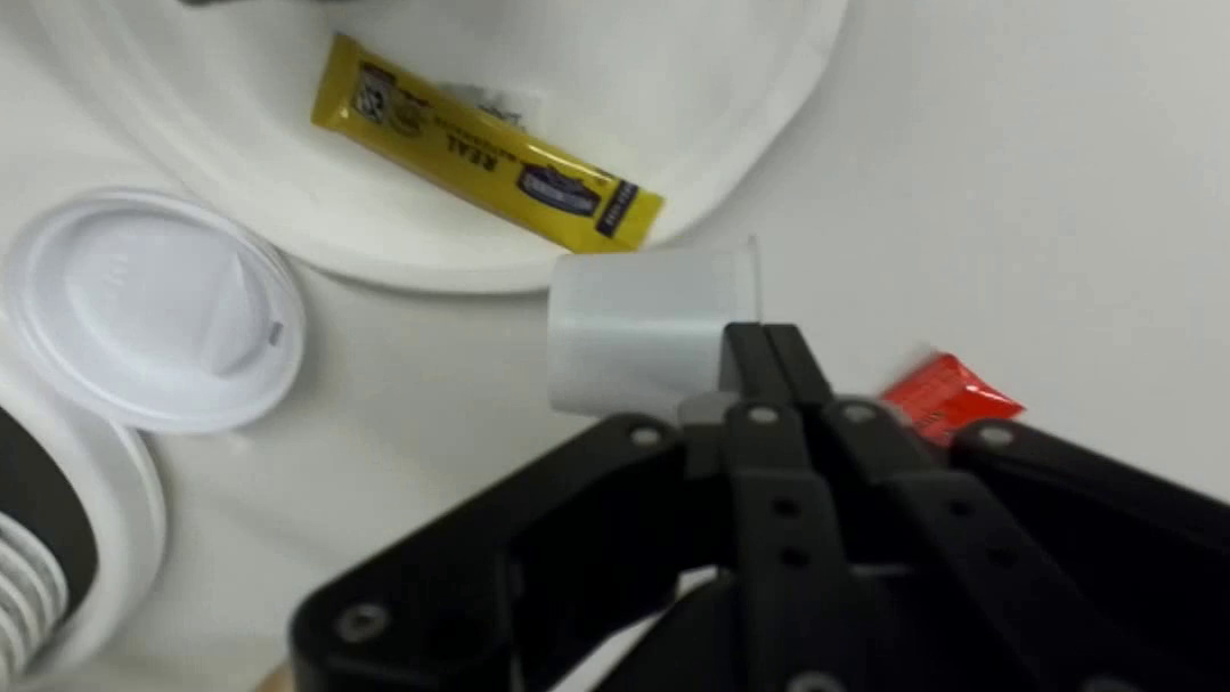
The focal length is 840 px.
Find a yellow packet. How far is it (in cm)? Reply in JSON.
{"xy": [487, 151], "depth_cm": 25.3}
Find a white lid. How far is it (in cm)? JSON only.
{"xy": [152, 310], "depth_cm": 28.3}
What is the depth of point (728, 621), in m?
0.084
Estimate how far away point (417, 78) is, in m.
0.248
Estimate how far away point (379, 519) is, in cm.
34.8
